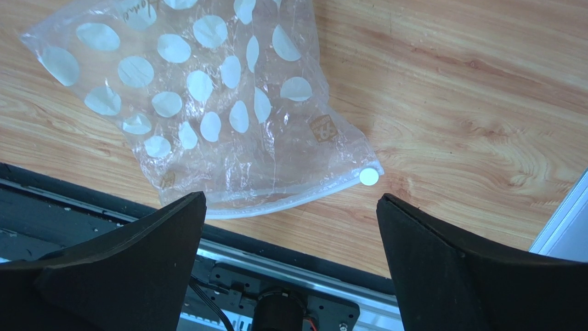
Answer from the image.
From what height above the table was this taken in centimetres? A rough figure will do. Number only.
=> 31
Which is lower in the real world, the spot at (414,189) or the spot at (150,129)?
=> spot at (414,189)
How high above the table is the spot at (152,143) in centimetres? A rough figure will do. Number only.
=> 2
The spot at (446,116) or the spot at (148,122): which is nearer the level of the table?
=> spot at (446,116)
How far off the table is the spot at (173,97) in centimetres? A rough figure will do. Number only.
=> 3
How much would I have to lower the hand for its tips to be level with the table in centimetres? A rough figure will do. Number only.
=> 17
